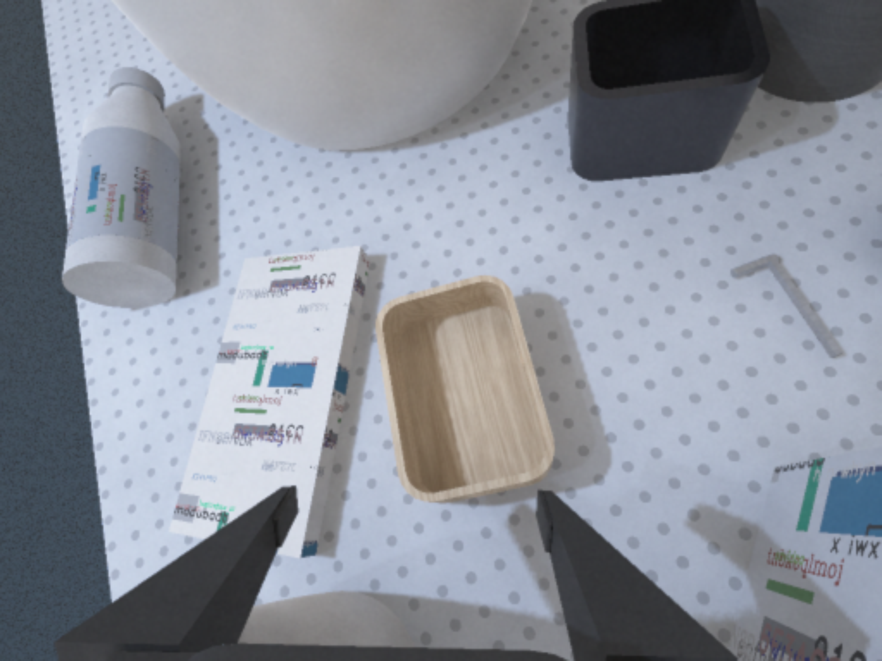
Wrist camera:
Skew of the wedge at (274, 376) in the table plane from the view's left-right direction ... 83 deg
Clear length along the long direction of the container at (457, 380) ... 3.2 inches
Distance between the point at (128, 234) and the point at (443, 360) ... 6.7 inches
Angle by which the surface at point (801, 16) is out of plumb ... 3 deg
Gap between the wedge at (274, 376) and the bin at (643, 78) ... 4.6 inches
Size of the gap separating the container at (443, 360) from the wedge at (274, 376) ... 0.8 inches
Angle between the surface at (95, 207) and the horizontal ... 10 deg
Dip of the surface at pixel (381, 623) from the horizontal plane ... 86 deg
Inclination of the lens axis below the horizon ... 67 deg
